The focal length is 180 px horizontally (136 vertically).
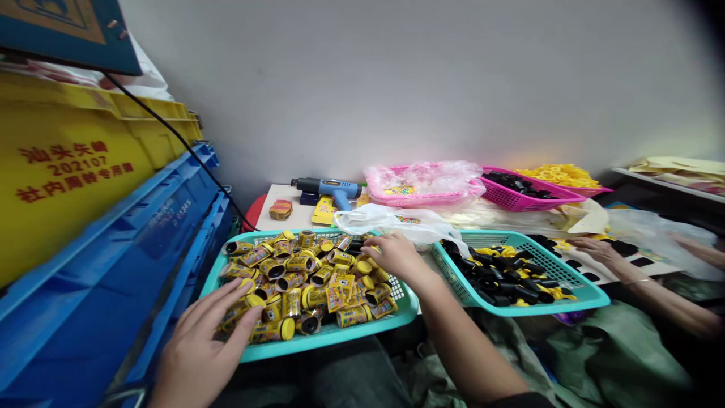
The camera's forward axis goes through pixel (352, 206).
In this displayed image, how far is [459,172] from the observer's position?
643mm

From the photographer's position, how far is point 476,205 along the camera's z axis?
0.629m

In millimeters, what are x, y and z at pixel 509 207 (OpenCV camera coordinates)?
(538, 5, 607)

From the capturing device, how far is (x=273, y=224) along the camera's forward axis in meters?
0.537

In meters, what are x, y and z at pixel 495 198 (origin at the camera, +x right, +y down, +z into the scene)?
(0.517, -0.036, 0.638)

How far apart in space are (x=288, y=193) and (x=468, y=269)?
651 millimetres

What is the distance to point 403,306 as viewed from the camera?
1.074ft

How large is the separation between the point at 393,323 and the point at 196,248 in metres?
0.487

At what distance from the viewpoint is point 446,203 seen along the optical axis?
58.8 cm

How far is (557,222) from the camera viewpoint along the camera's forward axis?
2.376ft

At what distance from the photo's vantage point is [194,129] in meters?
0.446

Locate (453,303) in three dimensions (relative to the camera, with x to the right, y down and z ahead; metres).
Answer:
(0.144, 0.183, 0.251)

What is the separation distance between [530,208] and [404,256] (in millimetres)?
597

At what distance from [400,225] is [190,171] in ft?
1.754

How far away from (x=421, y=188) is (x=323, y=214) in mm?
418

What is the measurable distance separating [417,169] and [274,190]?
23.06 inches

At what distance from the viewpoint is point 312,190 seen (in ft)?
2.018

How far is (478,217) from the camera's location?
0.588 metres
